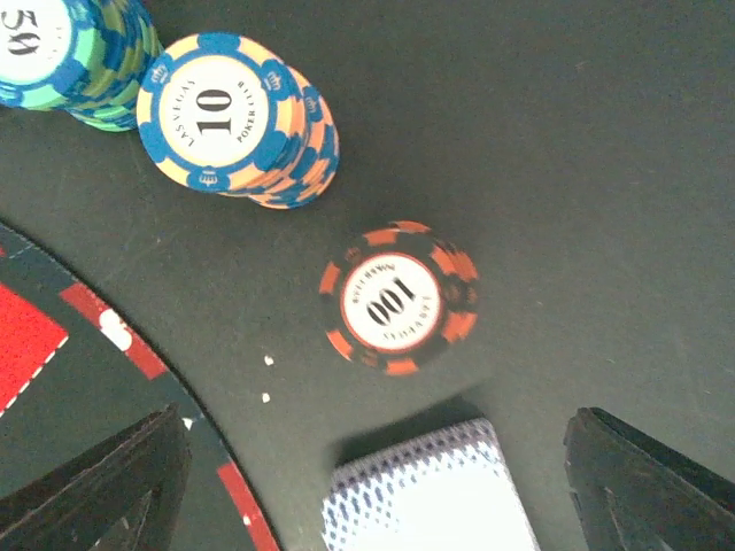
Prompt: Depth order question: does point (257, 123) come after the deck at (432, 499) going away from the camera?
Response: No

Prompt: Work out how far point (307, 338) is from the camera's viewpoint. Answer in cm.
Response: It's roughly 16.5 cm from the lens.

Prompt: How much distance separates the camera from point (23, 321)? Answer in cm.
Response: Roughly 16.4 cm.

